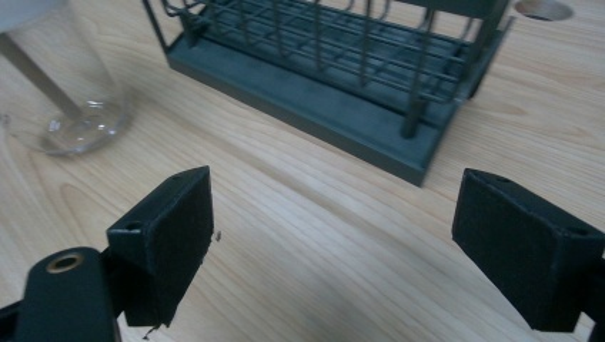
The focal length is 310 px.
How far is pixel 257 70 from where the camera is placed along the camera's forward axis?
0.747 feet

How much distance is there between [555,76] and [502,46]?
0.164ft

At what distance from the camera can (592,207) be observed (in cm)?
16.3

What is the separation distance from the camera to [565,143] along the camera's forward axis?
0.191 m

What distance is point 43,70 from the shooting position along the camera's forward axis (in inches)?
6.46

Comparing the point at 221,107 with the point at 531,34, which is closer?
the point at 221,107

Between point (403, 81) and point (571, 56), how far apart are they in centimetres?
17.0

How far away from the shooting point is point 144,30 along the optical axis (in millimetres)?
317

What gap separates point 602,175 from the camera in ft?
0.574

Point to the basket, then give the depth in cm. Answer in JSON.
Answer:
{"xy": [336, 64], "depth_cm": 20.8}

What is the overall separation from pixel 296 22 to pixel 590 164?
0.707 feet

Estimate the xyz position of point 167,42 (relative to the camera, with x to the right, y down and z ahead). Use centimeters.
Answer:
(-13.0, -12.5, 29.9)

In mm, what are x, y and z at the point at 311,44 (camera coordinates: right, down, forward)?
(7, -93, 227)

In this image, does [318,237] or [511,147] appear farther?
[511,147]

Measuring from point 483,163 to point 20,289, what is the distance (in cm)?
25.7

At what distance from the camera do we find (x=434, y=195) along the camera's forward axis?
6.82 inches

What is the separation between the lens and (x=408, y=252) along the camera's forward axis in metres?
0.153

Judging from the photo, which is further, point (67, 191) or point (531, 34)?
point (531, 34)
